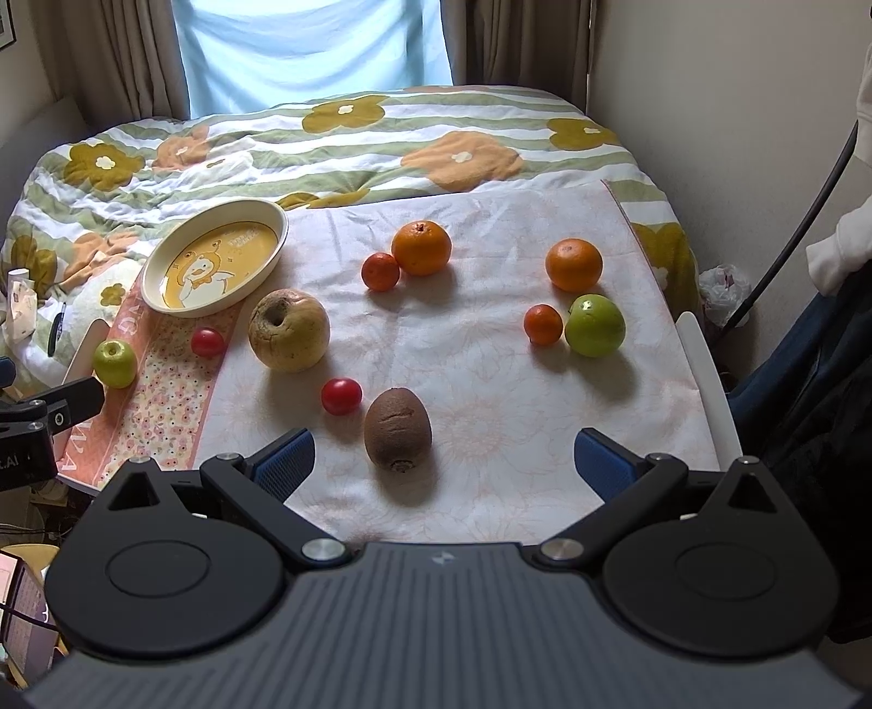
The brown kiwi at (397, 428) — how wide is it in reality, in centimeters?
Roughly 4.9 centimeters.
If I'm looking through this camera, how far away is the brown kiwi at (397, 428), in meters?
It's 0.281 meters away.
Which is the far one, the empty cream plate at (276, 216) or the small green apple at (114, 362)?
The empty cream plate is further away.
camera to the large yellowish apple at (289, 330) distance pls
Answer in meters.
0.311 meters or so.
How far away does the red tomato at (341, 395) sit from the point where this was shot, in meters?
About 0.312 meters.
